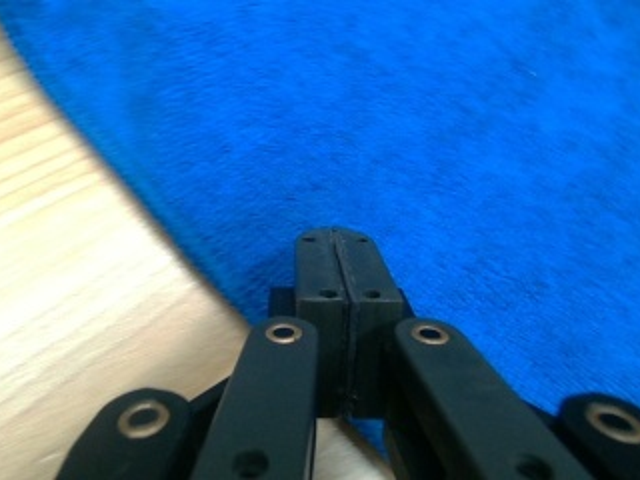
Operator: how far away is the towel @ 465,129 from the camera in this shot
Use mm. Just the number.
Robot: 180
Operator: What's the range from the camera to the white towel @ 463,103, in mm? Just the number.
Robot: No white towel visible
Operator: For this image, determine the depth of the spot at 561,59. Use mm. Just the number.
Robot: 223
